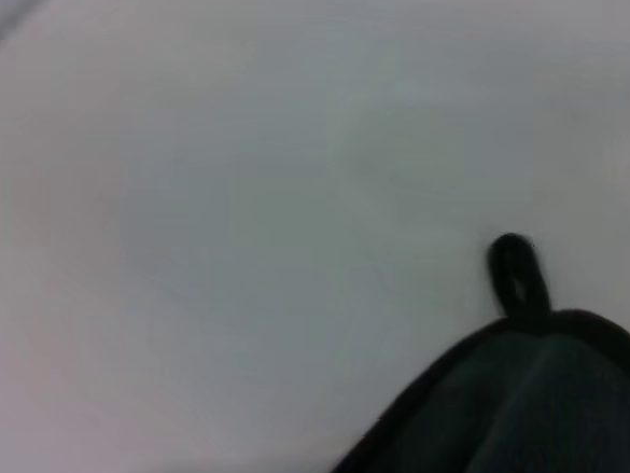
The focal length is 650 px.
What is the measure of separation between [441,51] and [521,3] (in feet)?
0.168

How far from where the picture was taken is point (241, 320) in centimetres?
23.7

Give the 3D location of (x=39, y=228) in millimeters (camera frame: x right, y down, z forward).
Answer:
(-108, -3, 261)

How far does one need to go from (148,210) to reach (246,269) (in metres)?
0.049

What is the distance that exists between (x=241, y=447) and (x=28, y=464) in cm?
6.8

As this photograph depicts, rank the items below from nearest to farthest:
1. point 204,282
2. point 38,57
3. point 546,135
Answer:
1. point 204,282
2. point 546,135
3. point 38,57

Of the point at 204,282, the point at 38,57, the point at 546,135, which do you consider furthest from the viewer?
the point at 38,57

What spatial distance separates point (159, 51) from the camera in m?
0.310

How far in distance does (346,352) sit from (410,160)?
8.9cm

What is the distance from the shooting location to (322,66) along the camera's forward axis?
0.989 feet

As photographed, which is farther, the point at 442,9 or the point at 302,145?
the point at 442,9

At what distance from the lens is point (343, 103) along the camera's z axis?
0.949 feet

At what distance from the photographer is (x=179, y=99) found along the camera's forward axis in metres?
0.294

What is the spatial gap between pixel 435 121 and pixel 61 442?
19.0 centimetres

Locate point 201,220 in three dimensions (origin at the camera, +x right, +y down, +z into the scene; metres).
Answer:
(-0.045, -0.006, 0.260)

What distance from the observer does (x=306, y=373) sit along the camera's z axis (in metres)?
0.226

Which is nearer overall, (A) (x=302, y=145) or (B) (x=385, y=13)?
(A) (x=302, y=145)

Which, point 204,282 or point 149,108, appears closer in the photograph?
point 204,282

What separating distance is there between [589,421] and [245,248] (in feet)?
0.438

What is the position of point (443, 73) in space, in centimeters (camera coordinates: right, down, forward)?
(5.8, -7.3, 29.6)

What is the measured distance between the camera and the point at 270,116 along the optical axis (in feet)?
0.942

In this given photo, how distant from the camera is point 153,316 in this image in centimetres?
24.0

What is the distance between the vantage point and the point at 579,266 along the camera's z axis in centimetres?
24.3
